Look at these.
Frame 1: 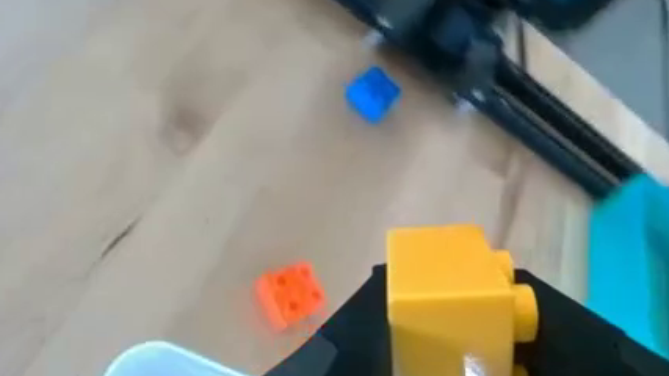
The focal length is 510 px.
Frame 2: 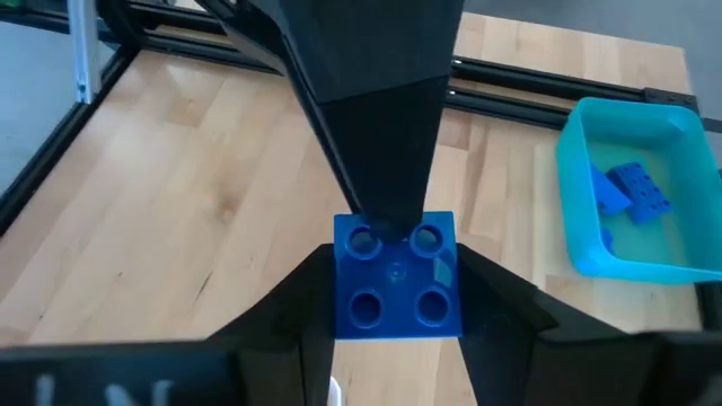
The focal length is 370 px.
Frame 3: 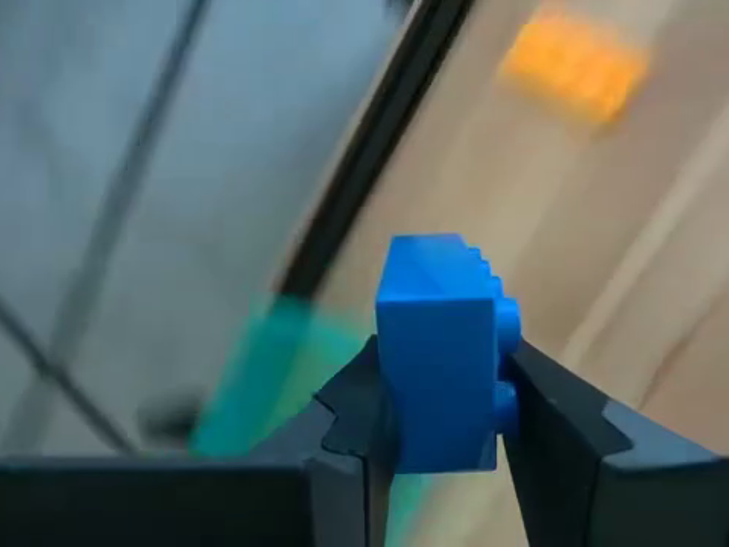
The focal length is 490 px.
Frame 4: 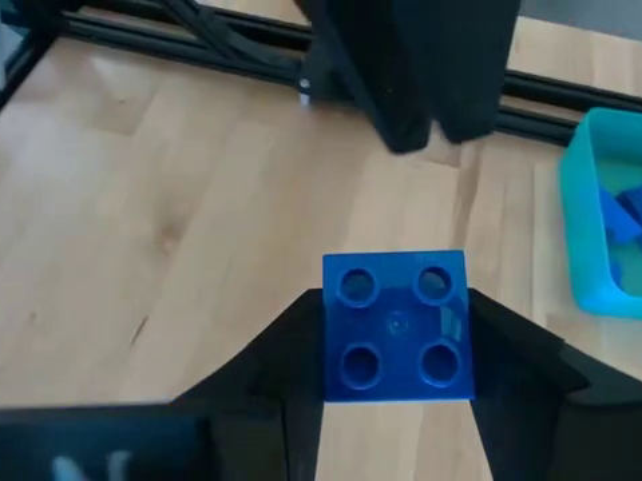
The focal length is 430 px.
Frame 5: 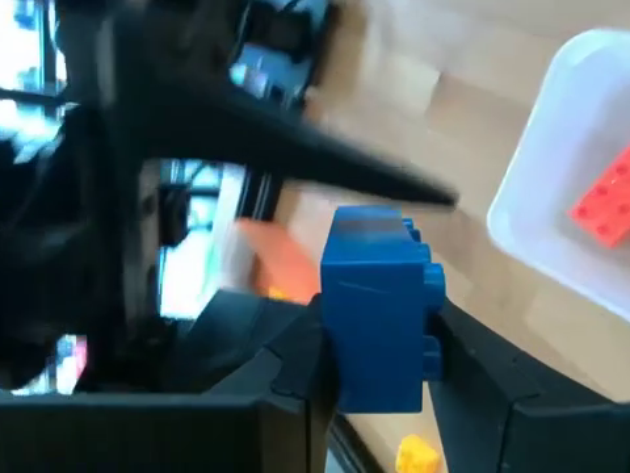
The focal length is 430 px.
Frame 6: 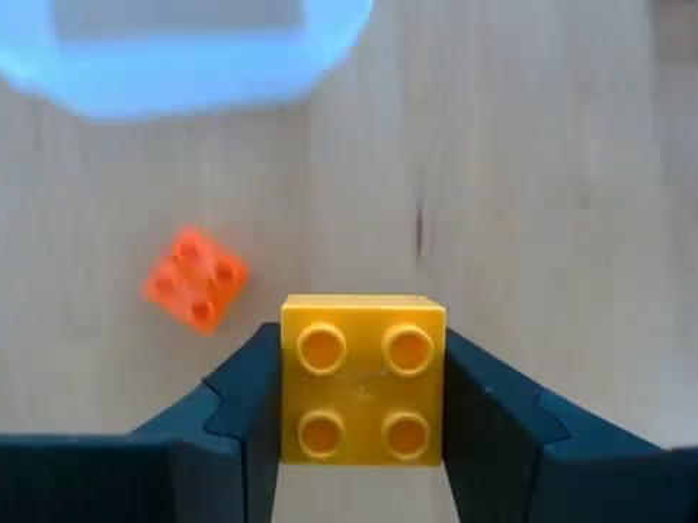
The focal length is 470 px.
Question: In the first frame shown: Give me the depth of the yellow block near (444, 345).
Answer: 3.2 in.

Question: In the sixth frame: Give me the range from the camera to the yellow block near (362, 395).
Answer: 3.6 in.

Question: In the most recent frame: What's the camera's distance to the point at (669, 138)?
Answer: 10.6 in.

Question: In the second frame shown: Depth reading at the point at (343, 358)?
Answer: 13.3 in.

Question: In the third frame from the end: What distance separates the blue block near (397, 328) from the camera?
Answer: 3.7 in.

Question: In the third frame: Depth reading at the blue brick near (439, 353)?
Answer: 3.3 in.

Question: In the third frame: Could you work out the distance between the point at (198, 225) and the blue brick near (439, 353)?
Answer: 57.9 in.

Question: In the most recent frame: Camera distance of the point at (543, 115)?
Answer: 9.8 in.

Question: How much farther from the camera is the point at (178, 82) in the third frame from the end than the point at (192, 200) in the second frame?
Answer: 3.0 in.

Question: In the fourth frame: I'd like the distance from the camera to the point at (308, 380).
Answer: 2.9 in.

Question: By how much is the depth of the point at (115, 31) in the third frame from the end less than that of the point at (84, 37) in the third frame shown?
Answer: 49.0 in.

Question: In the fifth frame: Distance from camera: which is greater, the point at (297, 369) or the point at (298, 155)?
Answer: The point at (298, 155).

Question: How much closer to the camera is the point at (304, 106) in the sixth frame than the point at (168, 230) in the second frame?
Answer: 6.9 in.

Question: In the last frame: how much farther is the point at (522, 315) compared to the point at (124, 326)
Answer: 1.9 in.

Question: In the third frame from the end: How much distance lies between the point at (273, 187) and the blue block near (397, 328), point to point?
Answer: 13.6 in.

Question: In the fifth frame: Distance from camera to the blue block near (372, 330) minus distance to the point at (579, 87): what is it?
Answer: -6.3 in.

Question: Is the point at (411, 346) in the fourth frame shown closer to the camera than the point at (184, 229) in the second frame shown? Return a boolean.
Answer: True

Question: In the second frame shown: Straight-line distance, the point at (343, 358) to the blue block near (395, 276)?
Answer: 10.8 in.

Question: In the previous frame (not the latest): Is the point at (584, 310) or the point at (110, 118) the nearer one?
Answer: The point at (110, 118).

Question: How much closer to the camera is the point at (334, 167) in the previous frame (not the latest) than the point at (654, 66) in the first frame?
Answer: 100.5 in.

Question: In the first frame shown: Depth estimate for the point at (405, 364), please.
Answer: 3.2 in.

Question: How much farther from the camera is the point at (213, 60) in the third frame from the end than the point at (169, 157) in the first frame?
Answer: 5.9 in.

